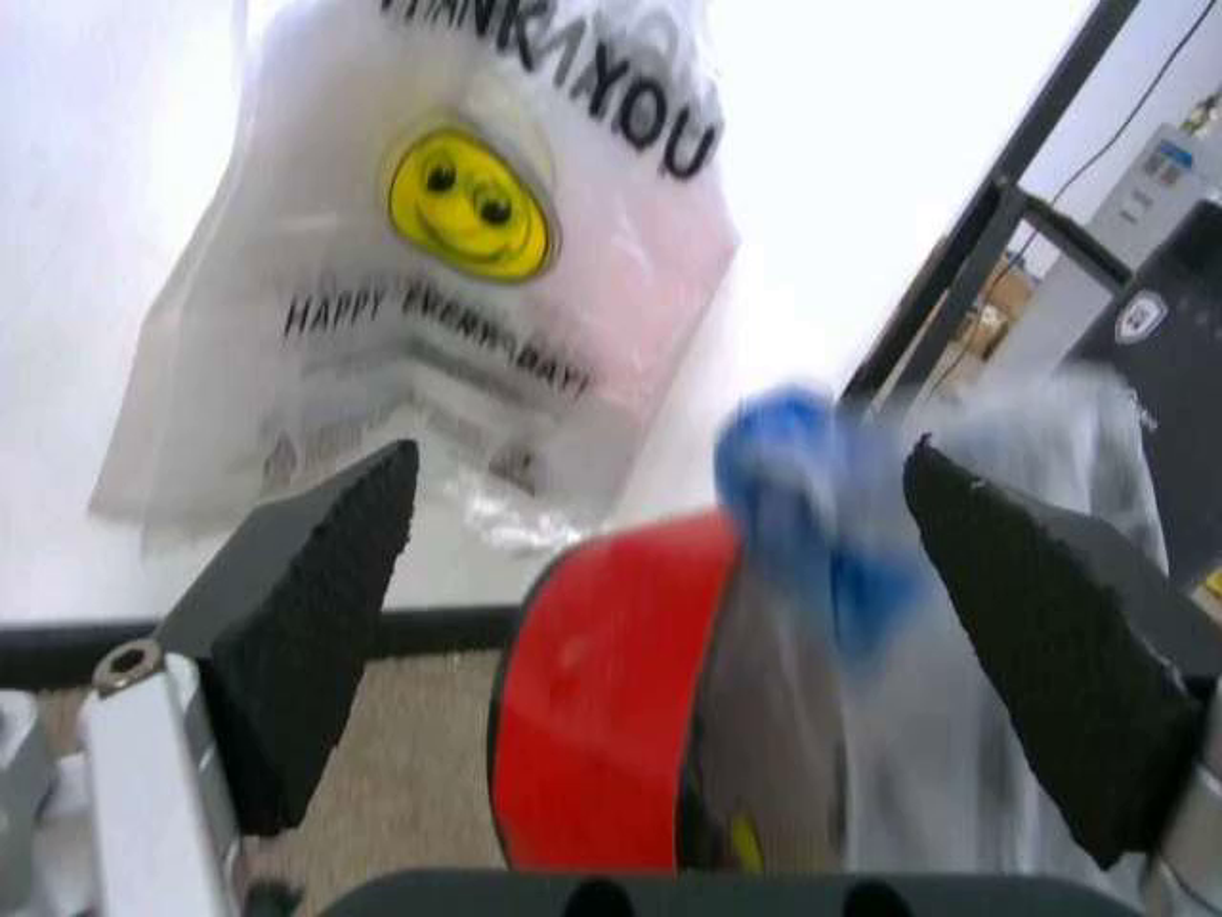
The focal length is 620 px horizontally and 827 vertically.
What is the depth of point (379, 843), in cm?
50.4
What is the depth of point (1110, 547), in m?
0.088
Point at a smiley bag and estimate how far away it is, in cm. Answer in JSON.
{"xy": [464, 239], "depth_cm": 37.9}
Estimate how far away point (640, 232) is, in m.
0.394
